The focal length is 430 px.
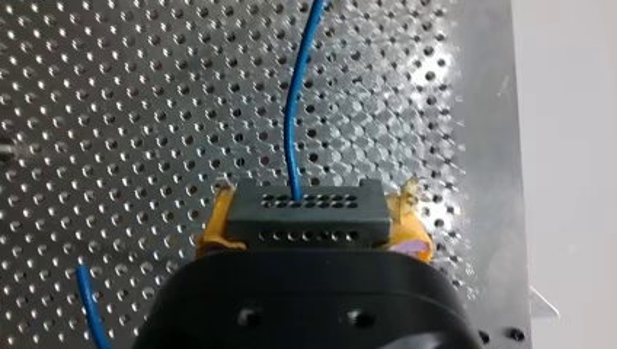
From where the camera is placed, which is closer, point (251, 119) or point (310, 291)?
point (310, 291)

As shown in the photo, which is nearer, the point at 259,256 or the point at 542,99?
the point at 259,256

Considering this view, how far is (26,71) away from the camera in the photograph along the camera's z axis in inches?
13.62

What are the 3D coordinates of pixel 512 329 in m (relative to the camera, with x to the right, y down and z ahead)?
(0.170, 0.124, 0.363)

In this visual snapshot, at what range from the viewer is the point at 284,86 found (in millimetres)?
359

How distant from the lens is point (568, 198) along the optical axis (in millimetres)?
368

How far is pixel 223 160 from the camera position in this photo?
354 mm

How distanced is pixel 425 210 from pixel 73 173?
0.286 metres

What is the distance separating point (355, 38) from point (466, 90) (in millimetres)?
101

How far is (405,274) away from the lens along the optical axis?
0.080m

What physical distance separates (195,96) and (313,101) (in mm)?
95

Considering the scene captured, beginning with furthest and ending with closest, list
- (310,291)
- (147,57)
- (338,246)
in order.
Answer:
(147,57) > (338,246) > (310,291)

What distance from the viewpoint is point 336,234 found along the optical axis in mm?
116

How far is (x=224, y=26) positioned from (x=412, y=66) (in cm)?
15.6

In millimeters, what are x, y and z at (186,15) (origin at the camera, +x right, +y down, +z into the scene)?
(-96, -132, 351)

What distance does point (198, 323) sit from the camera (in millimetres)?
70

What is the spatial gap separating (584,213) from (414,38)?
8.08 inches

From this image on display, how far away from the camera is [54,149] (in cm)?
34.9

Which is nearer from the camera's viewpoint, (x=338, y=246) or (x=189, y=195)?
(x=338, y=246)

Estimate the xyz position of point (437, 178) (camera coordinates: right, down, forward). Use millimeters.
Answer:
(107, -2, 360)

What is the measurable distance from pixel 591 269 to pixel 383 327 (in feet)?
1.258

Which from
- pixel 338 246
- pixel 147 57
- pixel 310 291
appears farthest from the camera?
pixel 147 57

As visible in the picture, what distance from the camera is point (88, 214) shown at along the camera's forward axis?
1.149ft
